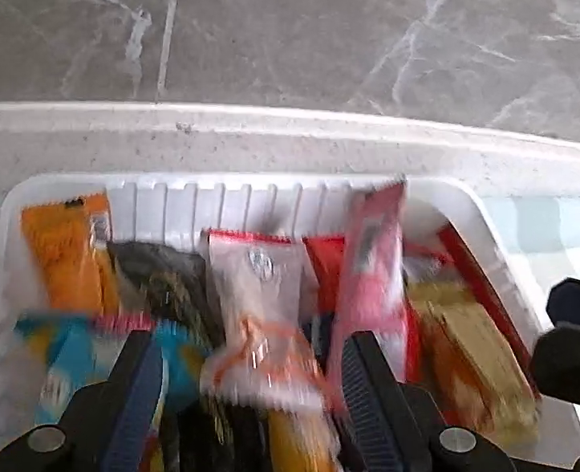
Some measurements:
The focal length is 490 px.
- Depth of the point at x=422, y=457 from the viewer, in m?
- About 0.076 m.
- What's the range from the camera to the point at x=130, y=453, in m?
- It's 0.085 m away.
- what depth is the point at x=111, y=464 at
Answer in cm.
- The point at x=111, y=464 sits about 7.4 cm away.
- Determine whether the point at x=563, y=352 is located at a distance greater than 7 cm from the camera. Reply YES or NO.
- YES
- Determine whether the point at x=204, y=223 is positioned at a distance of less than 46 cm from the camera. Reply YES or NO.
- YES
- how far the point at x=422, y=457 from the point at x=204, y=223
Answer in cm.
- The distance is about 19.8 cm.
